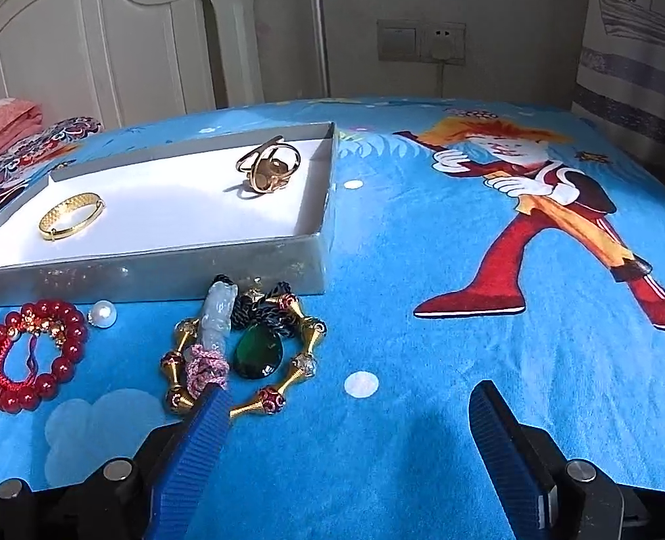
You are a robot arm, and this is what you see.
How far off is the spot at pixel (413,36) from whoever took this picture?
71.4 centimeters
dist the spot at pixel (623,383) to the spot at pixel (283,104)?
49.9 centimeters
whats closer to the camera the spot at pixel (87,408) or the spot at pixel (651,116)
the spot at pixel (87,408)
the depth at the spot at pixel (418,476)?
11.5 centimeters
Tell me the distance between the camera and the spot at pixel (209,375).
14.3 centimeters
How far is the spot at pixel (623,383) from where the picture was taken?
12.9 centimeters
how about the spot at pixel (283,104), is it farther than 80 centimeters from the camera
no
